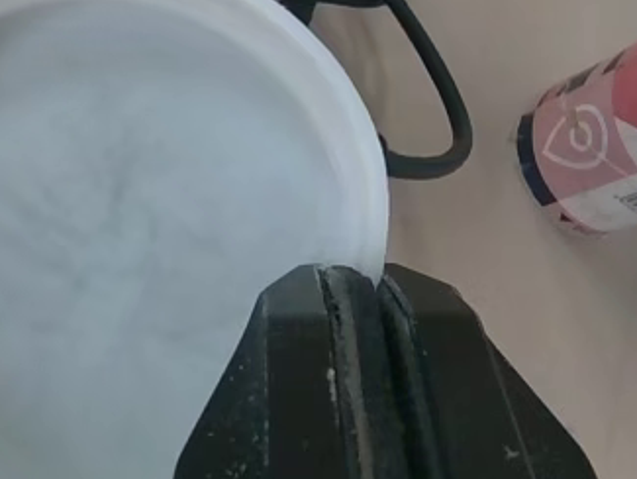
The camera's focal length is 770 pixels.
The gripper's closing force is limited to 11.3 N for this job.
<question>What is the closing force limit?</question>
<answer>11.3 N</answer>
<question>Can you tell how far the point at x=481, y=212 is from the camera (mm)?</question>
<answer>303 mm.</answer>
<question>Let me know the depth of the point at x=77, y=238. Answer in mm.</question>
<answer>113 mm.</answer>
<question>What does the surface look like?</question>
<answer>Plain, pale beige</answer>
<question>whats closer to the camera the point at x=334, y=291 or the point at x=40, y=110</question>
<answer>The point at x=334, y=291.</answer>
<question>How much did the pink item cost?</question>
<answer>Can't tell from the photo</answer>
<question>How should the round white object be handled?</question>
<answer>Grip its rim gently and keep it level</answer>
